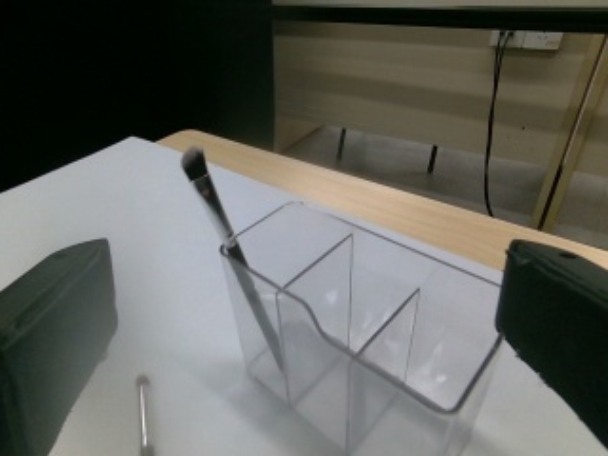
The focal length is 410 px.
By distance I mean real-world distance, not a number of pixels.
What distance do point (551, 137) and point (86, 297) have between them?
1.48m

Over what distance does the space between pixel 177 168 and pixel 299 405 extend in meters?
0.36

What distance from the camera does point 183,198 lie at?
447 mm

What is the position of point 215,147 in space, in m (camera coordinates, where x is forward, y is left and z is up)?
(0.612, 0.133, 0.121)

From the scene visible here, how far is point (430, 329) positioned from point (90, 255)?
178mm

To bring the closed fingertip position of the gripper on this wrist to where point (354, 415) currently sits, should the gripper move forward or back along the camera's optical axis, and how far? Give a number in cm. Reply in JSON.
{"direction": "forward", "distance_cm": 8.2}

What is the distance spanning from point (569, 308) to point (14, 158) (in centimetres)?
90.2

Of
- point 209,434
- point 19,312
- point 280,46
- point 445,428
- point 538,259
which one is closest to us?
point 19,312

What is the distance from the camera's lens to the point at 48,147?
0.79 meters

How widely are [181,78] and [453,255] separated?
904 millimetres

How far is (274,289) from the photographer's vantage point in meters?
0.19

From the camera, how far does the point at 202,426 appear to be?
0.24 meters

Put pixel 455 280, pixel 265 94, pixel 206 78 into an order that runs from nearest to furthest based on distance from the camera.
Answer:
pixel 455 280, pixel 206 78, pixel 265 94

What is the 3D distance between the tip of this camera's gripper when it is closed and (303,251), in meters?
0.15

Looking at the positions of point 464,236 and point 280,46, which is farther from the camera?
point 280,46

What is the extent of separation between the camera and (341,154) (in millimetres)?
2056

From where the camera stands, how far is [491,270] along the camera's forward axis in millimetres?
338

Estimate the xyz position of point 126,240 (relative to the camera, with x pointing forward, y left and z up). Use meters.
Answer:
(0.388, 0.173, -0.012)

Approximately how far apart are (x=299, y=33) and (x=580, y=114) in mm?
954

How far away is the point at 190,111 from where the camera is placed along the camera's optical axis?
1.09 metres

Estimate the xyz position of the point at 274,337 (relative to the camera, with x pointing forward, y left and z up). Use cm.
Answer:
(21.3, 1.6, -5.6)

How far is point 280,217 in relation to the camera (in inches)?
9.36

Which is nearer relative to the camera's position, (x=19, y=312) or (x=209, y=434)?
(x=19, y=312)

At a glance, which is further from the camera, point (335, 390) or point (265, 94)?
point (265, 94)

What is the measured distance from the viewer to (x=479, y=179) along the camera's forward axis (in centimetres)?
178.4

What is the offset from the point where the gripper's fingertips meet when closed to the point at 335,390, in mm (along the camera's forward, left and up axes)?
(83, -15, -70)

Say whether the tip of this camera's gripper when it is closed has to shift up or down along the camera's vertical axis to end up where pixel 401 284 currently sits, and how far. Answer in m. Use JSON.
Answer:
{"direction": "down", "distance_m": 0.022}
